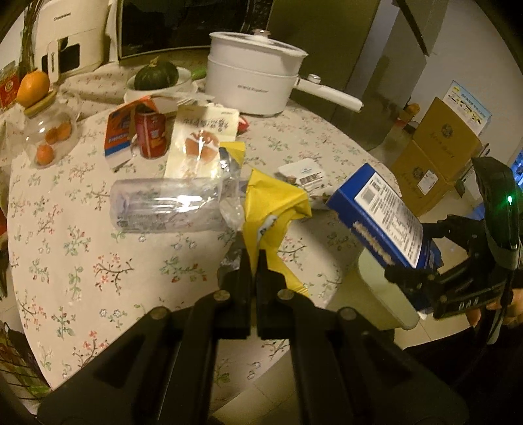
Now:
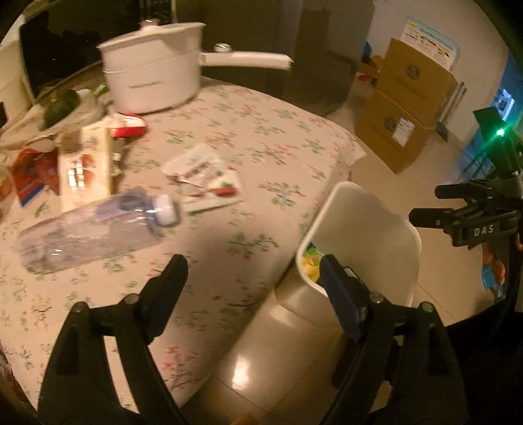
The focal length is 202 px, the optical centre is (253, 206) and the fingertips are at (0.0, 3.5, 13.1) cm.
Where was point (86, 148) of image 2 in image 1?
[210, 127]
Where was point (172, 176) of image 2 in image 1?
[290, 177]
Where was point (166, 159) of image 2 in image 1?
[272, 160]
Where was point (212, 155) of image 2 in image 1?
[320, 171]
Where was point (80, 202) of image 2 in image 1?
[191, 174]
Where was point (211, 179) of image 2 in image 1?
[316, 188]
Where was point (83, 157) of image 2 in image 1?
[205, 134]
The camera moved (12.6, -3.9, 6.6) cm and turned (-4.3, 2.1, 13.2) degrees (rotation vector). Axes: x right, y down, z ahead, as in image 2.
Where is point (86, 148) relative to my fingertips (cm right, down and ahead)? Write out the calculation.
Match in image 1: (210, 127)
Lens distortion: too large to triangulate
Estimated depth ≈ 19.3 cm
Right of the camera ≈ -22.4 cm
Down from the camera ≈ -7.7 cm
From the fingertips = (right, down, depth) − fingertips = (-22.4, -7.7, 19.3) − (0.0, 3.5, 13.1) = (-22.4, -11.2, 6.2) cm
Would the fingertips close on that exact spot? no
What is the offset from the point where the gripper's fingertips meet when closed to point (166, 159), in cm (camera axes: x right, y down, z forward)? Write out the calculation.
Match in image 1: (272, 160)
Lens distortion: too large to triangulate
Estimated depth ≈ 27.4 cm
Right of the camera ≈ -12.9 cm
Down from the camera ≈ -7.0 cm
From the fingertips = (right, down, depth) − fingertips = (-12.9, -7.0, 27.4) − (0.0, 3.5, 13.1) = (-12.9, -10.5, 14.3) cm
Would the fingertips close on that exact spot? no
